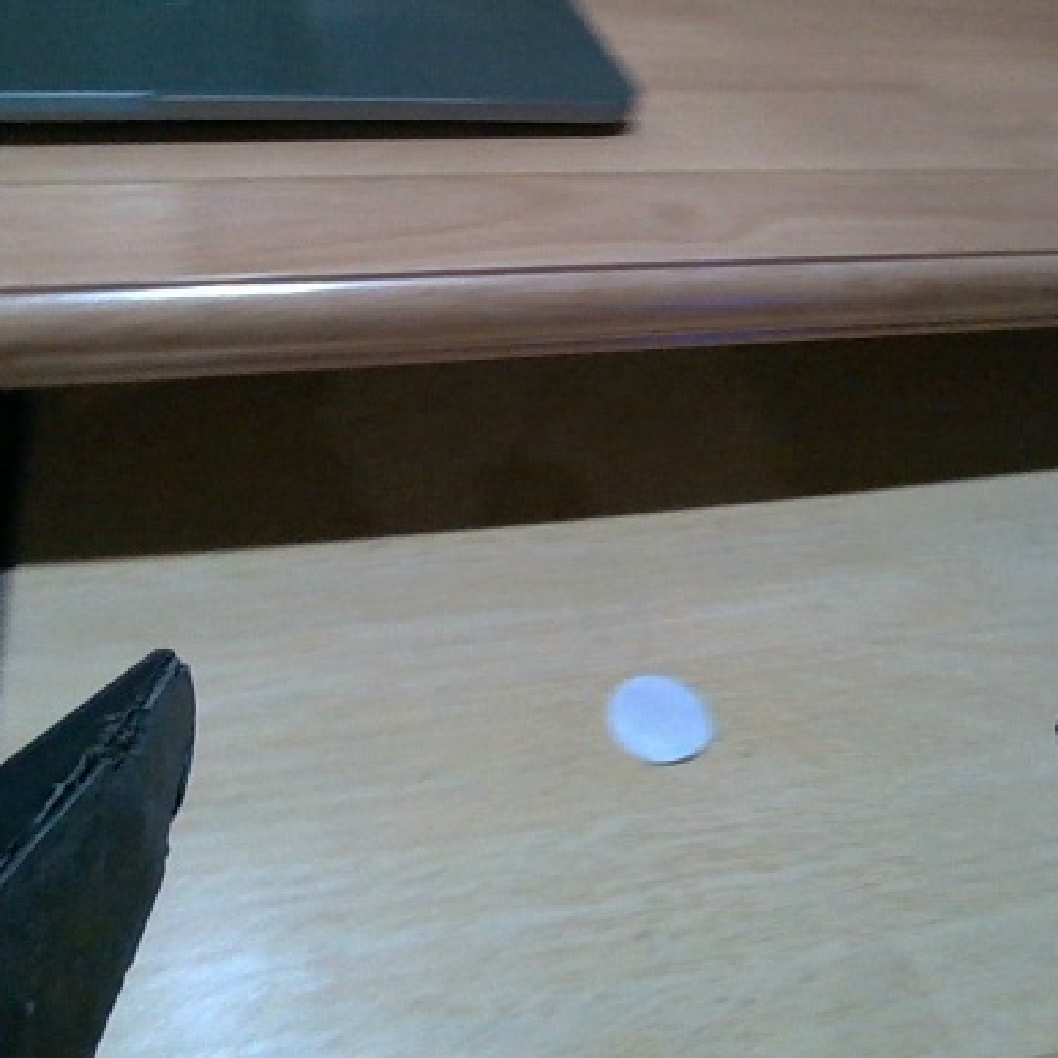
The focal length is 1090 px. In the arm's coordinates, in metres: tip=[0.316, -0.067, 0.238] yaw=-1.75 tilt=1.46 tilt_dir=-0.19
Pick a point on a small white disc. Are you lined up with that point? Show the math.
Small white disc: at (661, 723)
Going straight down, the gripper lands: below the image
Offset right in the image ≈ 0.035 m
Offset up in the image ≈ 0.107 m
Image right, in the arm's axes = (cos(yaw), sin(yaw)) = (cos(-1.75), sin(-1.75)) = (-0.178, -0.984)
Image up, in the arm's axes = (-sin(yaw), cos(yaw)) = (0.984, -0.178)
Move = offset right * image right + offset up * image up = 0.035 * (-0.178, -0.984) + 0.107 * (0.984, -0.178) = (0.099, -0.053) m
Goal = tip + move = (0.316, -0.067) + (0.099, -0.053) = (0.415, -0.120) m
Distance to move = sqrt(0.099^2 + (-0.053)^2) = 0.112 m
Lined up (within 0.02 m)? 0.112 >= 0.02, so no
